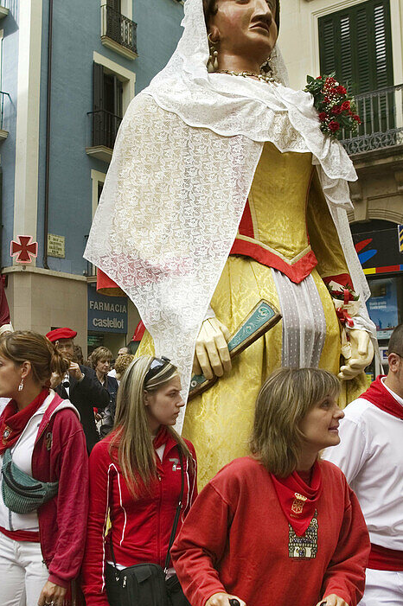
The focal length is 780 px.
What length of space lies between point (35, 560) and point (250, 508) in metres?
1.14

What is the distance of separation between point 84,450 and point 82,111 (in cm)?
1811

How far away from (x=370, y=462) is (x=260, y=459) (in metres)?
0.88

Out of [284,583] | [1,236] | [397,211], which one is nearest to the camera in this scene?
[284,583]

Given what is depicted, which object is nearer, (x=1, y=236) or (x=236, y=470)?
(x=236, y=470)

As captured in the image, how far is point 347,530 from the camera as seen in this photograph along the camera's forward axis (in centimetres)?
234

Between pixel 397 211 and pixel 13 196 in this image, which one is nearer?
pixel 397 211

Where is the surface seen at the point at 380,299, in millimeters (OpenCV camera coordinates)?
(3127, -55, 13818)

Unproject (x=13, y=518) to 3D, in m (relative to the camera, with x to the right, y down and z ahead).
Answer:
(-0.73, 0.84, 3.01)

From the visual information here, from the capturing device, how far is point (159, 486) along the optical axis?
270 cm

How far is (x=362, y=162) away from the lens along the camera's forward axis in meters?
13.6

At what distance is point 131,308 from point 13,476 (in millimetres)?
19012

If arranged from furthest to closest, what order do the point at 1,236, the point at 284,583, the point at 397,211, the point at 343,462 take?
the point at 1,236 → the point at 397,211 → the point at 343,462 → the point at 284,583

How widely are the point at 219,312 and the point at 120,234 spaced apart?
1.72ft

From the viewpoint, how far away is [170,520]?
8.92 ft

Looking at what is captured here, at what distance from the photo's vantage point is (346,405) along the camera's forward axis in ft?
11.0

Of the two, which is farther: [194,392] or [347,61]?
[347,61]

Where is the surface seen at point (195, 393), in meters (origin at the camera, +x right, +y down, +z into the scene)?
(-0.02, 0.35, 2.99)

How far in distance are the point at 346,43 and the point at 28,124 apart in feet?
25.8

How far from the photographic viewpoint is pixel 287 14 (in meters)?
15.0

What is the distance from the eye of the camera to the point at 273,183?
3.36 m

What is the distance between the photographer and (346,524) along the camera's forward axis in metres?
2.34

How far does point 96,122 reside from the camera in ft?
67.1
